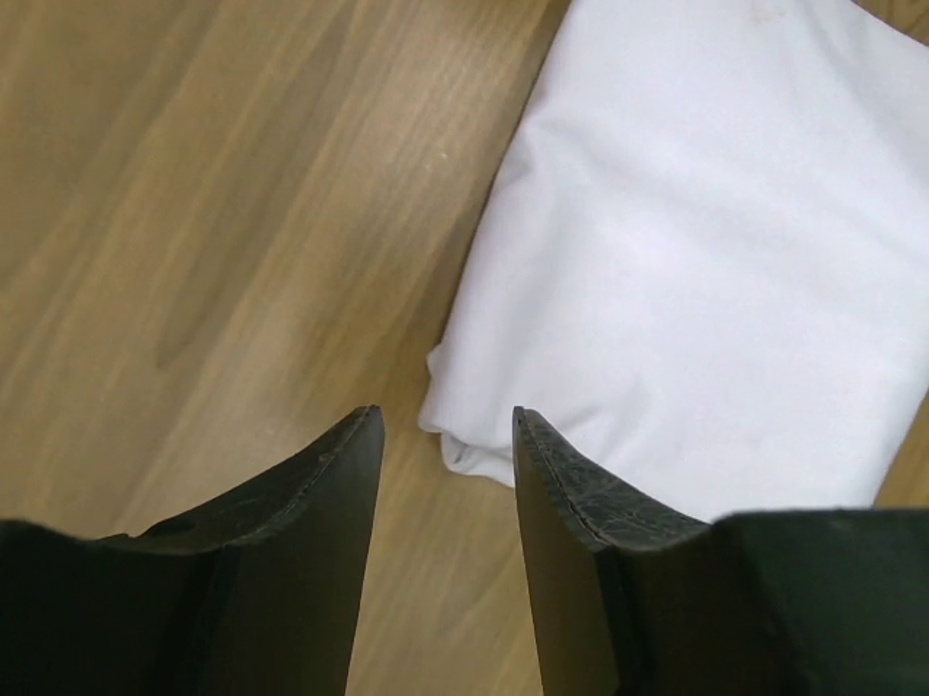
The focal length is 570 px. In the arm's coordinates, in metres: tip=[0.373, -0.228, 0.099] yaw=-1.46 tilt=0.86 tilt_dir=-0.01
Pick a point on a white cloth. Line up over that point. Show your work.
White cloth: pixel (694, 283)
Where the gripper would land: (432, 398)
Gap right in the image ≈ 0.103 m
Gap up in the image ≈ 0.041 m
Image right, in the arm's axes = (cos(yaw), sin(yaw)) = (cos(-1.46), sin(-1.46)) = (0.111, -0.994)
Image up, in the arm's axes = (-sin(yaw), cos(yaw)) = (0.994, 0.111)
Move = gap right * image right + gap up * image up = 0.103 * (0.111, -0.994) + 0.041 * (0.994, 0.111) = (0.052, -0.098) m
New position = tip + move = (0.373, -0.228) + (0.052, -0.098) = (0.425, -0.326) m
Distance to move = sqrt(0.052^2 + (-0.098)^2) = 0.111 m
Lined up to begin with (within 0.02 m)? 0.111 >= 0.02, so no
